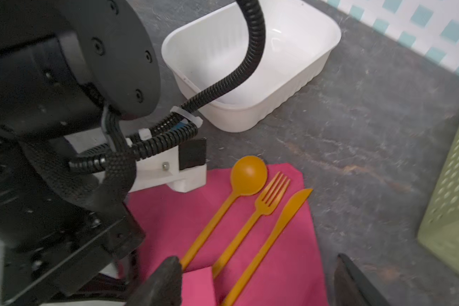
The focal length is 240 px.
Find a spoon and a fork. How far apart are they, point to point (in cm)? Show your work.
Spoon: at (247, 173), depth ≈ 27.3 cm
Fork: at (269, 200), depth ≈ 27.1 cm
Gap in the image plane ≈ 3.7 cm
Depth gap = 27.3 − 27.1 = 0.2 cm
Distance = √(gap in the image plane² + depth gap²) = √(3.7² + 0.2²) = 3.7 cm
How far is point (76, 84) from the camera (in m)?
0.088
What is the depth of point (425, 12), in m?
0.447
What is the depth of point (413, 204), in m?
0.289
